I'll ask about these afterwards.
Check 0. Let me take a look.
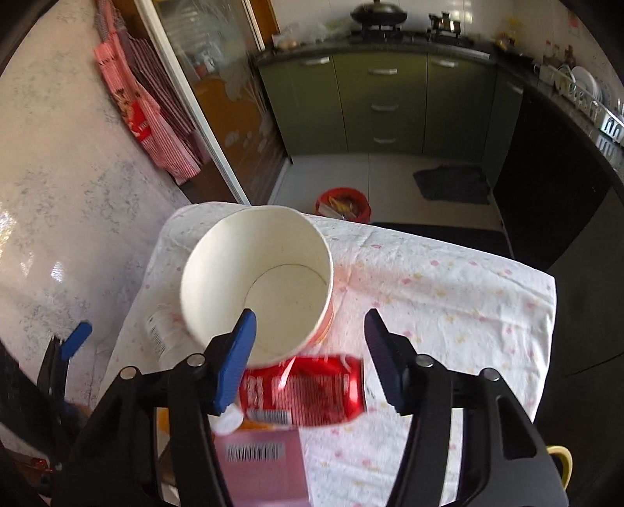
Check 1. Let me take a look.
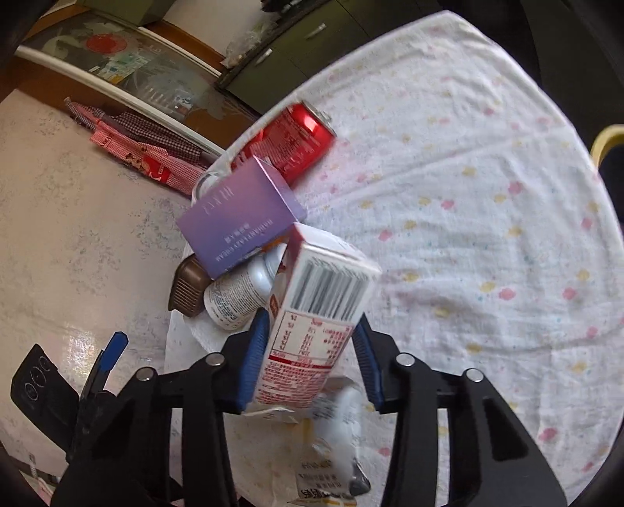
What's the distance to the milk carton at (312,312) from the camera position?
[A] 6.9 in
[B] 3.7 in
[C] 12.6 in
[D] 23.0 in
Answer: [B]
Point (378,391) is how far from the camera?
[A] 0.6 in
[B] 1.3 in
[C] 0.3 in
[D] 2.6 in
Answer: [D]
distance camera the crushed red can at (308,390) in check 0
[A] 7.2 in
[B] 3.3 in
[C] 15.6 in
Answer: [A]
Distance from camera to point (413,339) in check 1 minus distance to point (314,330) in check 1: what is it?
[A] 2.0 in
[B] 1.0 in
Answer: [B]
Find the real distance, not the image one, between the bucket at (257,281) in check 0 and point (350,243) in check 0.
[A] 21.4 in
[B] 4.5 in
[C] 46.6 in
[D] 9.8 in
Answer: [B]
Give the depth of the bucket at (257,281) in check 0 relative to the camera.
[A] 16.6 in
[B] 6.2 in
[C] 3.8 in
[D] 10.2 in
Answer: [D]
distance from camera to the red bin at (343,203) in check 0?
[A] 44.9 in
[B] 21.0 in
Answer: [A]
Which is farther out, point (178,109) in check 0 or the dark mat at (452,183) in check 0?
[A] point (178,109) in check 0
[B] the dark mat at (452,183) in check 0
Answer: [B]
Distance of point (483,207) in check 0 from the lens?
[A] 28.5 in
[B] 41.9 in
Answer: [B]
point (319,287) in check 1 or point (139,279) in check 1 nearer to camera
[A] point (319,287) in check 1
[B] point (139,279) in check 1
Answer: [A]
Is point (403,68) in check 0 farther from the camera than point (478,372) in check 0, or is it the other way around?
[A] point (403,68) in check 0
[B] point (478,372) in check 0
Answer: [A]
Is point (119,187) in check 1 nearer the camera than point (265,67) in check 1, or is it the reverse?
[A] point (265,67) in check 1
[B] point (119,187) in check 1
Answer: [B]
